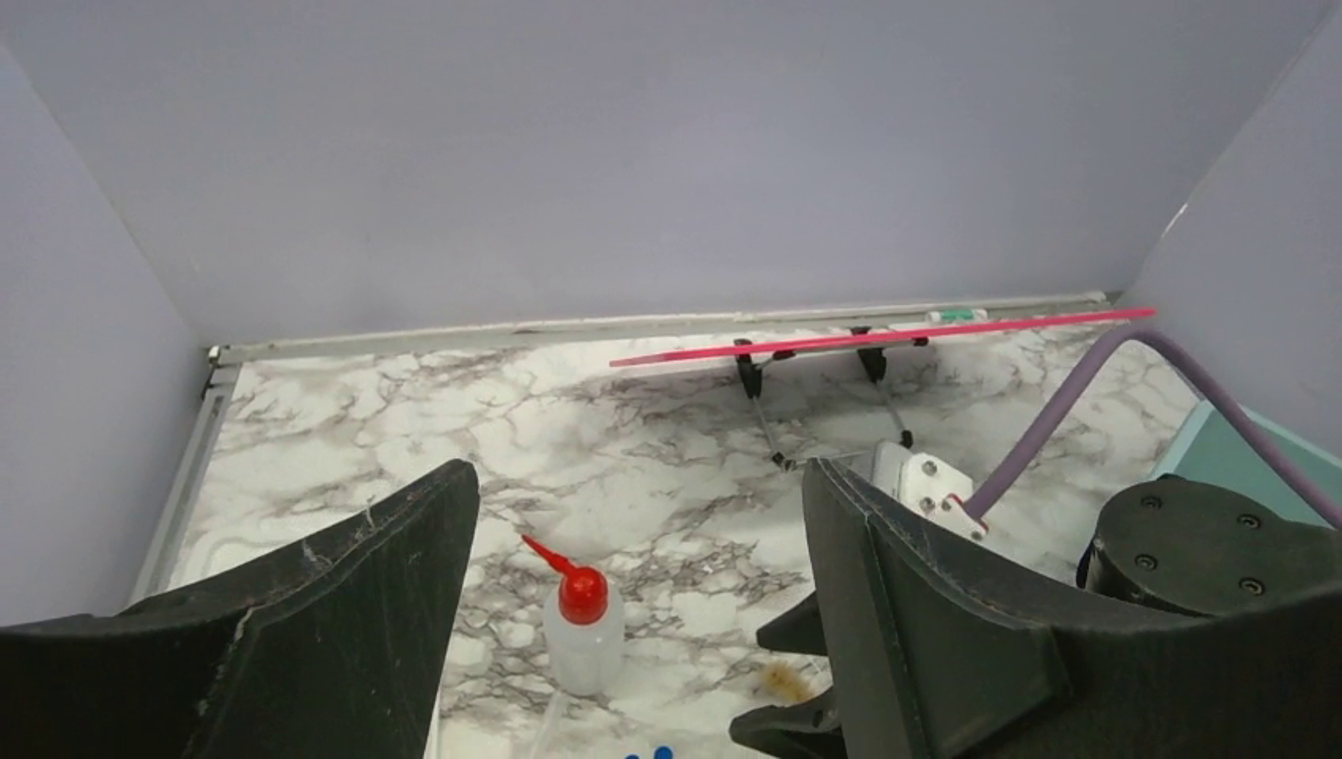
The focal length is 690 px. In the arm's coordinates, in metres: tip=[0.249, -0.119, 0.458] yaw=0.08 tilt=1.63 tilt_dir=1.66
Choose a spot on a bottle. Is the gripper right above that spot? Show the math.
Bottle: at (584, 604)
Going straight down, the gripper lands: below the picture
Error right in the picture: about -0.022 m
Error up in the picture: about 0.117 m
Picture right, in the arm's axes = (cos(yaw), sin(yaw)) = (cos(0.08), sin(0.08)) = (0.997, 0.080)
Picture up, in the arm's axes = (-sin(yaw), cos(yaw)) = (-0.080, 0.997)
Move = error right * picture right + error up * picture up = -0.022 * (0.997, 0.080) + 0.117 * (-0.080, 0.997) = (-0.031, 0.115) m
New position = tip + move = (0.249, -0.119) + (-0.031, 0.115) = (0.218, -0.004) m
Length of the move = sqrt((-0.031)^2 + 0.115^2) = 0.119 m
Lined up (within 0.02 m)? 0.119 >= 0.02, so no
